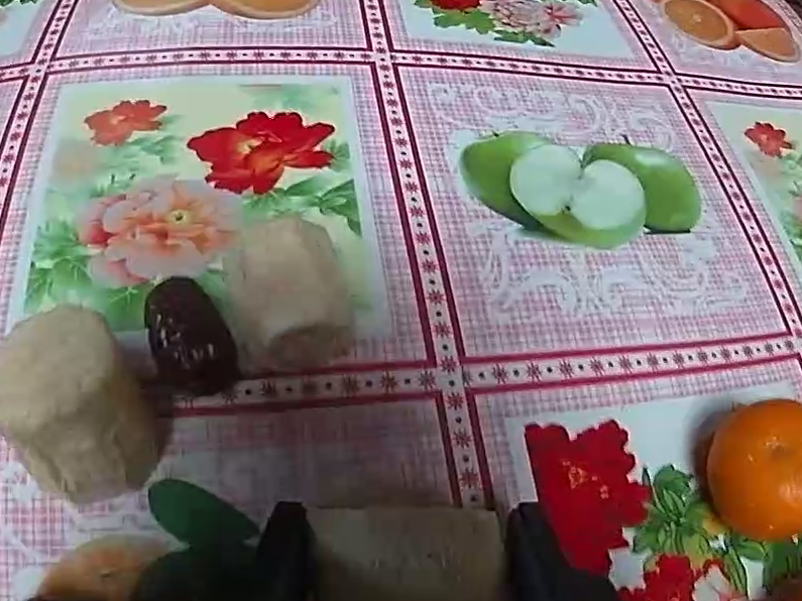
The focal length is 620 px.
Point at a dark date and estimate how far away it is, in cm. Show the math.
Pixel: (191, 334)
Endpoints: (179, 278), (203, 396)
Size in the image = sqrt((203 - 179)**2 + (396 - 278)**2) = 120 px
Actual size ~ 2.6 cm
Depth = focal length * actual size / size in the image = 620 * 2.6 / 120 = 13.4 cm
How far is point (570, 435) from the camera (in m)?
0.148
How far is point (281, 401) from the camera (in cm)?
13.8
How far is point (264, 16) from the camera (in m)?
0.197
